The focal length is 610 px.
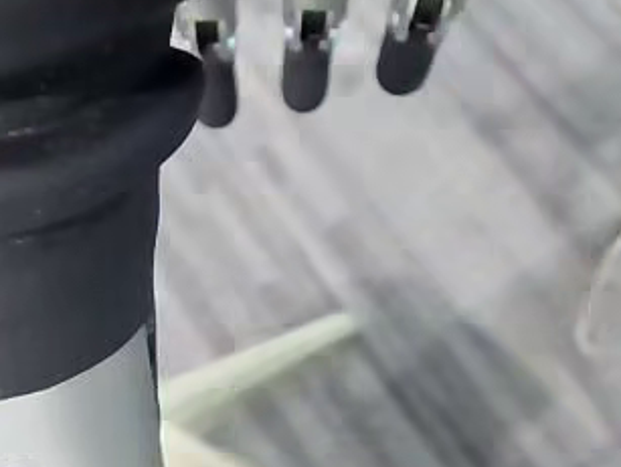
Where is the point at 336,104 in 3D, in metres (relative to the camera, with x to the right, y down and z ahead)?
(0.028, -0.143, 0.662)

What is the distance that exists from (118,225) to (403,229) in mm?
594

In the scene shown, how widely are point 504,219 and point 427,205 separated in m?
0.075

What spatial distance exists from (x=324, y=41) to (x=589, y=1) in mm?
525

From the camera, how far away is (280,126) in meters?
0.685

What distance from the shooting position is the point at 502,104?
1.987ft

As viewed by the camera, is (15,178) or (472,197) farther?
(472,197)

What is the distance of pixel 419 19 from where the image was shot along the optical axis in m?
0.144

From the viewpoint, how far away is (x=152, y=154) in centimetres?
5.9

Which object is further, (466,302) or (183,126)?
(466,302)

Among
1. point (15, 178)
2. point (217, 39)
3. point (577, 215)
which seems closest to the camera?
point (15, 178)

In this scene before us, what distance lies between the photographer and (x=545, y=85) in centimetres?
59.3

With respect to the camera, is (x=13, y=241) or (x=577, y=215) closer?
(x=13, y=241)

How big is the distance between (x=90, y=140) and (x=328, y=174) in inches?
24.37

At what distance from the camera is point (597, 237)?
58.4 centimetres

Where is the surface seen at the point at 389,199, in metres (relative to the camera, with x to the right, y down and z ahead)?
(0.082, -0.037, 0.647)

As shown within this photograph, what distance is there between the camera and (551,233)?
23.51 inches

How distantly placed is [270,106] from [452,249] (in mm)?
256

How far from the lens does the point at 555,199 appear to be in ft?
1.950

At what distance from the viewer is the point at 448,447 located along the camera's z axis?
63.7 centimetres

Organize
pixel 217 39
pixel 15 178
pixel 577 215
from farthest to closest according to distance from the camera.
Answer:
pixel 577 215 → pixel 217 39 → pixel 15 178

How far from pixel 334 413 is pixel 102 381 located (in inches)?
24.96

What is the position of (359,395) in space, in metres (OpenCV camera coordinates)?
(0.050, 0.170, 0.665)
